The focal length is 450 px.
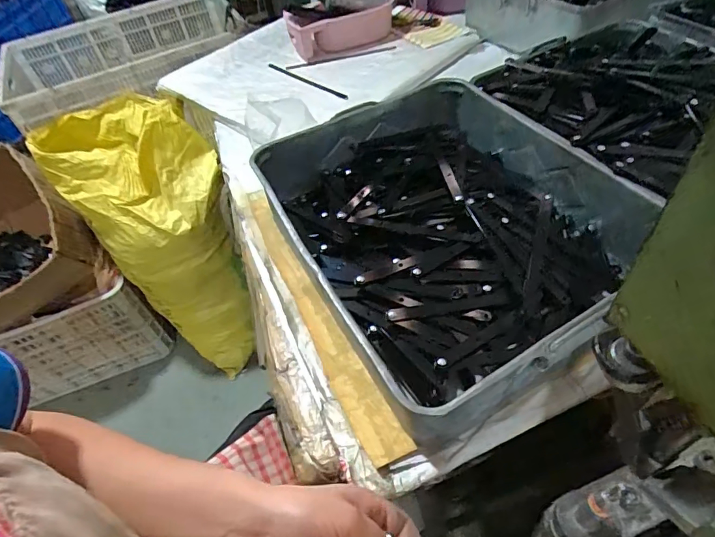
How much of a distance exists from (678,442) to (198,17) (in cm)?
246.9

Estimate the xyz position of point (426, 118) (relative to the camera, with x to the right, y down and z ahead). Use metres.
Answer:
(0.124, -0.268, 0.808)

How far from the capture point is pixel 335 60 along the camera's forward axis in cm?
119.2

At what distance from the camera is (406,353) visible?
0.56 metres

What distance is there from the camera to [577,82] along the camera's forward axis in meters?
0.72

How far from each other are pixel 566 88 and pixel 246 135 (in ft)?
2.25

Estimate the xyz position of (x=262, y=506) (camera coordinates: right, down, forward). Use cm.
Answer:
(-6.9, 17.3, 32.9)

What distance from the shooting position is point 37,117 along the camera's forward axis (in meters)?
1.79

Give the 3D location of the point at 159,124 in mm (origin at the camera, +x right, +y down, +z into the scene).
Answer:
(-506, -367, 1159)

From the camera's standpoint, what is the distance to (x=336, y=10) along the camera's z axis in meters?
1.20

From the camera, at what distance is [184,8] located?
7.125ft

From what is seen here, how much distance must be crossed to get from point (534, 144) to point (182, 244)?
901 mm

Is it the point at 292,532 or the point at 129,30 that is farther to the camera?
the point at 129,30

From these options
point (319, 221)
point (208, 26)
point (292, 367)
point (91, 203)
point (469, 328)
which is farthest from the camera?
point (208, 26)

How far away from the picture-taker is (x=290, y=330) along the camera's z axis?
0.66 meters

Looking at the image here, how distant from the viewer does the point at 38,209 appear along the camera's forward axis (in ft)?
4.73

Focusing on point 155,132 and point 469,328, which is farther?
point 155,132

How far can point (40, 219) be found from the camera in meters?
1.45

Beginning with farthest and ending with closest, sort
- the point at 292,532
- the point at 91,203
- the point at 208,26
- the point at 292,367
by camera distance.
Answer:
the point at 208,26 > the point at 91,203 > the point at 292,367 > the point at 292,532

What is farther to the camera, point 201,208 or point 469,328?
point 201,208

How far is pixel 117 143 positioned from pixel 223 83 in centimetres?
43.3

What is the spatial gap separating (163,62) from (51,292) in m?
1.31

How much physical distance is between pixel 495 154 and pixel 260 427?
1.899 feet
